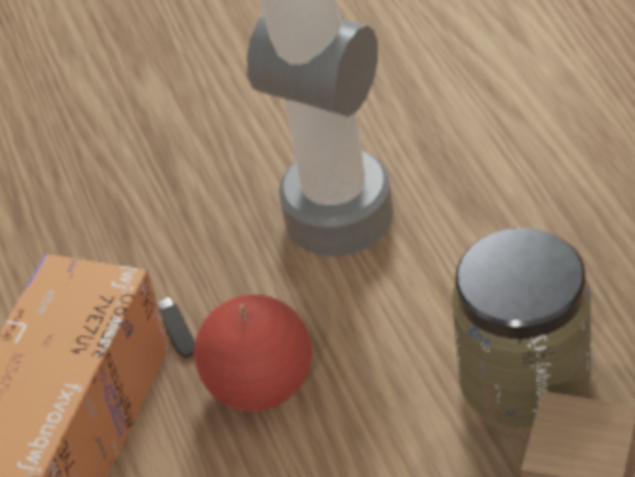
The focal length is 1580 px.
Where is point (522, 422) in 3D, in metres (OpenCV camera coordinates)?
(0.116, 0.104, 0.887)

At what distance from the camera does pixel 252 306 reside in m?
0.904

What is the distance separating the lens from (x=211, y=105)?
112.1cm

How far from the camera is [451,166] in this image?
3.445 ft

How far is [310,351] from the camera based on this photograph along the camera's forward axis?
911 millimetres

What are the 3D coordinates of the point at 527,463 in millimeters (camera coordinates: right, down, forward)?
(110, 117, 819)

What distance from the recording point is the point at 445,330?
0.955 meters

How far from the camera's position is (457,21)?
115.2 cm

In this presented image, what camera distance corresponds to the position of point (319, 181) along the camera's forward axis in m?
0.977

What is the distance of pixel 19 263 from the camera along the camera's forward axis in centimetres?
103.8

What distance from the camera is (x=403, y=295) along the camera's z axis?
0.978 m
